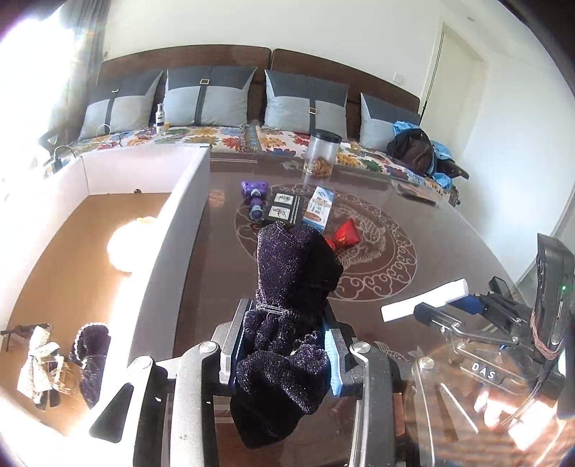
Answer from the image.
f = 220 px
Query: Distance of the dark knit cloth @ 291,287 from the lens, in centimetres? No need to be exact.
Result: 10 cm
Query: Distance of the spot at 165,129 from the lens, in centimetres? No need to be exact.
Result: 94 cm
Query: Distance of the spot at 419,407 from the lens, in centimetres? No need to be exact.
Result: 5 cm
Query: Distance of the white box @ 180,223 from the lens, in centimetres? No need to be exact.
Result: 22 cm
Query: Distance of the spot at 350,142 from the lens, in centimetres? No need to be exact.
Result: 134 cm
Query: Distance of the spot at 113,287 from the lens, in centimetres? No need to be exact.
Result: 23 cm
